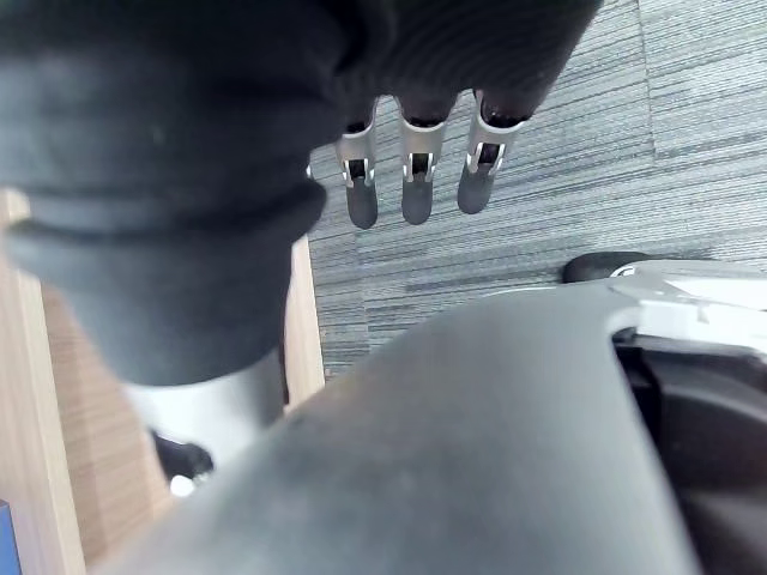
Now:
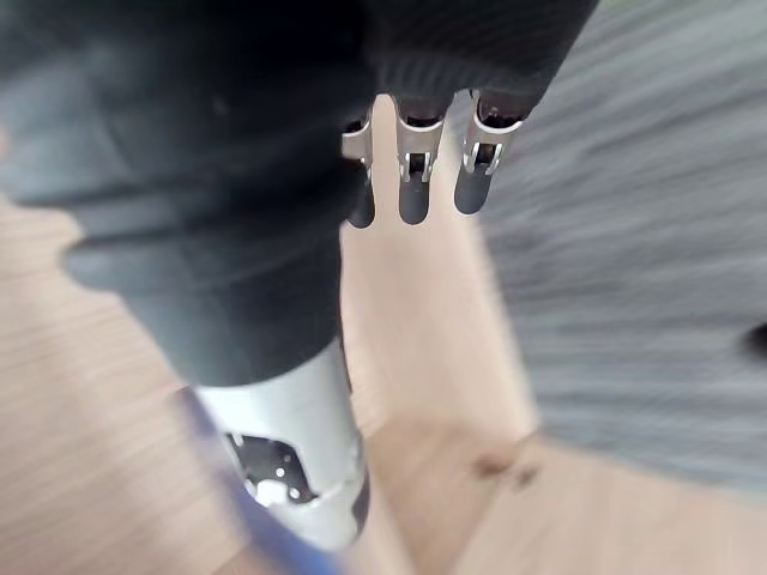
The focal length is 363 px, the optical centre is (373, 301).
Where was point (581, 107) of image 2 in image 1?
[391, 263]
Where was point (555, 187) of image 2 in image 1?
[368, 317]
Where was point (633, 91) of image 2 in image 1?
[424, 265]
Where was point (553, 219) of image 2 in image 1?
[364, 342]
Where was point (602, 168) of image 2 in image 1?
[400, 313]
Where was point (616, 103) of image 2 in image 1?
[413, 269]
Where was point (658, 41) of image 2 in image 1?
[442, 235]
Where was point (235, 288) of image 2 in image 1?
on the gripper
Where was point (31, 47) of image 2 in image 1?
on the gripper
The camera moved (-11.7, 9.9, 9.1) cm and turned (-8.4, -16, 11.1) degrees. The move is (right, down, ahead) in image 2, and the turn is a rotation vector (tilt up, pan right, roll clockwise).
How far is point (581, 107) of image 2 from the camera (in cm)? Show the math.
Match in image 1: (391, 263)
Lens distortion: small
Corrected for the turn = (391, 263) rotated by (8.4, 16, -11.1) degrees = (484, 191)
Parallax in x = 484 - 581 = -97 px
Pixels from centre = 484 - 373 = 111 px
Depth = (focal length × move right - pixels from centre × move ahead) / parallax = (363 × (-11.7) - 111 × 9.1) / (-97) = (-4247.1 - 1010.1) / (-97) = -5257.2 / (-97) = 54.2 cm
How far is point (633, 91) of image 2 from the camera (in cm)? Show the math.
Match in image 1: (424, 265)
Lens distortion: small
Corrected for the turn = (424, 265) rotated by (8.4, 16, -11.1) degrees = (523, 184)
Parallax in x = 523 - 633 = -110 px
Pixels from centre = 523 - 373 = 150 px
Depth = (focal length × move right - pixels from centre × move ahead) / parallax = (363 × (-11.7) - 150 × 9.1) / (-110) = (-4247.1 - 1365) / (-110) = -5612.1 / (-110) = 51.0 cm
